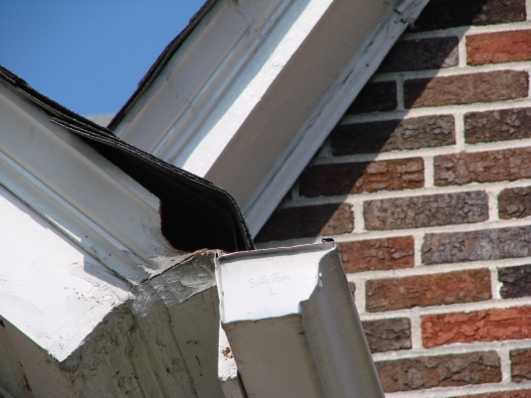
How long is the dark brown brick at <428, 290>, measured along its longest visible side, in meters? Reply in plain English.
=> It comes to about 0.19 m.
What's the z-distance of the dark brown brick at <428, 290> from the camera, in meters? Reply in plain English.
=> Its depth is about 1.42 m.
